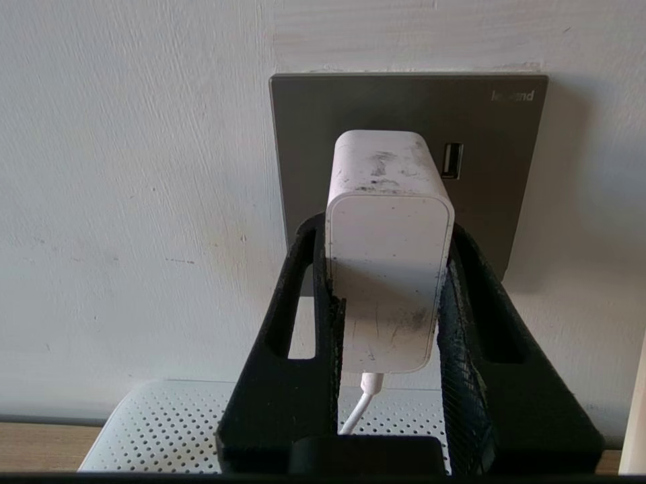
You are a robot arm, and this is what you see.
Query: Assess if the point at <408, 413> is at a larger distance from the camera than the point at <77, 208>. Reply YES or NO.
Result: YES
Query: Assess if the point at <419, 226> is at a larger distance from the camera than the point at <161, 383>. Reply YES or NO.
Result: NO
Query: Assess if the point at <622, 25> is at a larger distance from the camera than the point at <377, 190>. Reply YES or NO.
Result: YES
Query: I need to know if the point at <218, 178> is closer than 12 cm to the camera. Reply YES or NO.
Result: NO
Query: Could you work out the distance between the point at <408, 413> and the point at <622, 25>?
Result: 17.8 cm
